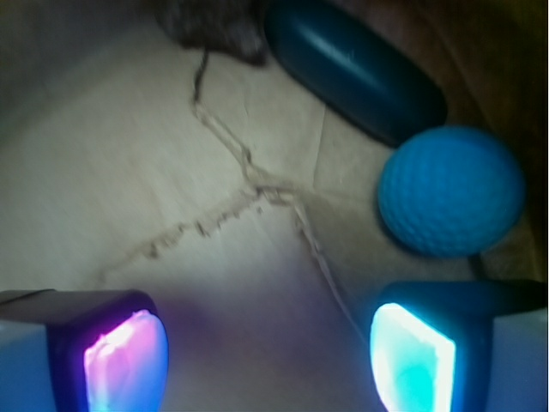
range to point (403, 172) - 8.3 centimeters.
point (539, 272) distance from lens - 8.3 centimeters.
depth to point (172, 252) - 9.5 centimeters.
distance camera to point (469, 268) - 10.0 centimeters.
